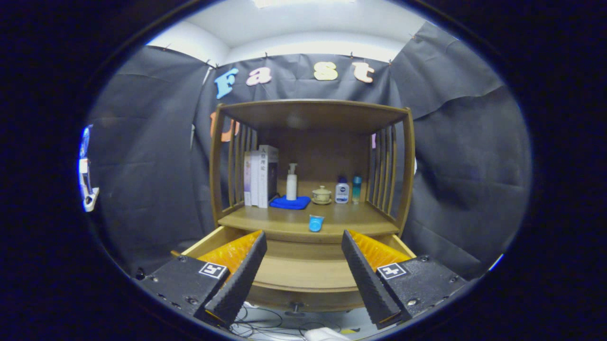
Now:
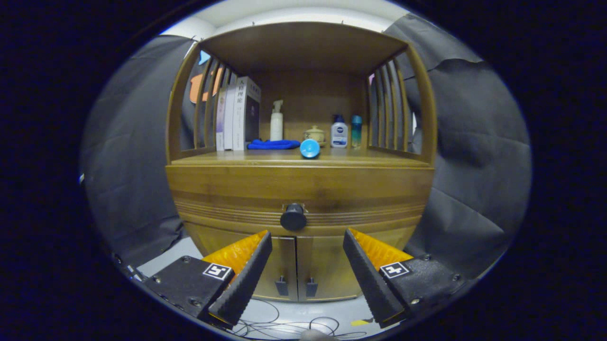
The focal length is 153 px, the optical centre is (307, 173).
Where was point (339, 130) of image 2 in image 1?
[342, 189]
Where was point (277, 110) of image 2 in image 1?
[292, 171]
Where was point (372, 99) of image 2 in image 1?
[372, 159]
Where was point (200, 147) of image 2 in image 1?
[234, 204]
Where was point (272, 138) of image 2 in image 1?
[288, 197]
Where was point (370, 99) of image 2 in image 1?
[370, 158]
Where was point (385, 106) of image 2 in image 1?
[380, 173]
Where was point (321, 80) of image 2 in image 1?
[329, 141]
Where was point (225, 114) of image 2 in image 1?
[251, 178]
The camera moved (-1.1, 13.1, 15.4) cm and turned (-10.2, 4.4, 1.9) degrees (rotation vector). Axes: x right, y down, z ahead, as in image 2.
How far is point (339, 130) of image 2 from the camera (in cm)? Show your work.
In image 1: (342, 189)
Lens distortion: too large to triangulate
Estimated depth ≈ 51.5 cm
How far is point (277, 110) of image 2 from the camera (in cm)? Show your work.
In image 1: (292, 171)
Lens distortion: too large to triangulate
Estimated depth ≈ 49.4 cm
